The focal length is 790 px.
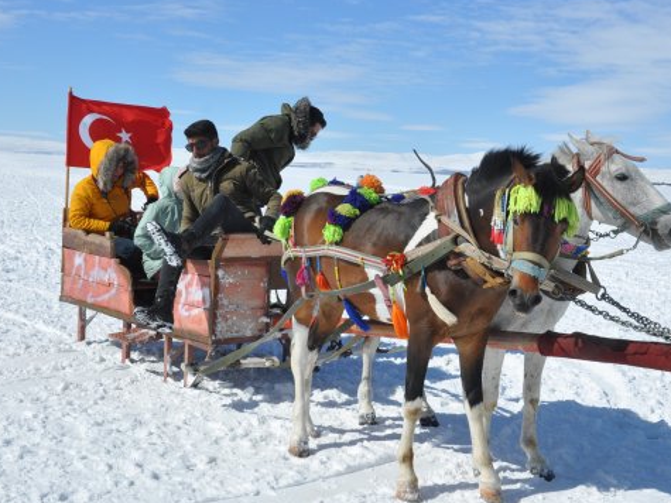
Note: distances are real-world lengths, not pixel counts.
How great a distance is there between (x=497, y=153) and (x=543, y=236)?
0.78 m

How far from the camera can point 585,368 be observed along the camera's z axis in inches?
329

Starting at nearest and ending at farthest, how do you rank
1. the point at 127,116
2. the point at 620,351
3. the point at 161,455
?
the point at 620,351, the point at 161,455, the point at 127,116

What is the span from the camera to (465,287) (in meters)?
4.82

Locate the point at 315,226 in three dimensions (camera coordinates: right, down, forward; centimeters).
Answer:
(-15, -19, 612)

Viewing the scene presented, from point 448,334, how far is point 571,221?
1.12m

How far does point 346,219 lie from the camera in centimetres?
564

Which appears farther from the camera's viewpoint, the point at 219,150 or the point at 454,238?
the point at 219,150

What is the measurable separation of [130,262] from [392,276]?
12.3 ft

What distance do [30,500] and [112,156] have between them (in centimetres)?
383

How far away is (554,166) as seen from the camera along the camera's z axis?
4502 millimetres

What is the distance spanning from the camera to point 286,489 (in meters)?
5.22

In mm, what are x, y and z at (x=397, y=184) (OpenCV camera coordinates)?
(4534, -4889, 57405)

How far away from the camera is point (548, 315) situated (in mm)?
5687

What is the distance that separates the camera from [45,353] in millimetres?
8210

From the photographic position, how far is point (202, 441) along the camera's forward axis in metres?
5.99

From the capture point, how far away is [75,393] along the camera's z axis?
6.93 m

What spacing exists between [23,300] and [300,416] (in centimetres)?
638

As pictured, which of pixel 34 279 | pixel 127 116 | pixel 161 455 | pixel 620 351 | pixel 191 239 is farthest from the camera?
pixel 34 279

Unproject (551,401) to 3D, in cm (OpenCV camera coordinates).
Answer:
(198, 138, 721)

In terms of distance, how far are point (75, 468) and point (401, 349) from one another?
471 centimetres

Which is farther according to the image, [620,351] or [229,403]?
[229,403]

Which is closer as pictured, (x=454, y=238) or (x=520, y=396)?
(x=454, y=238)
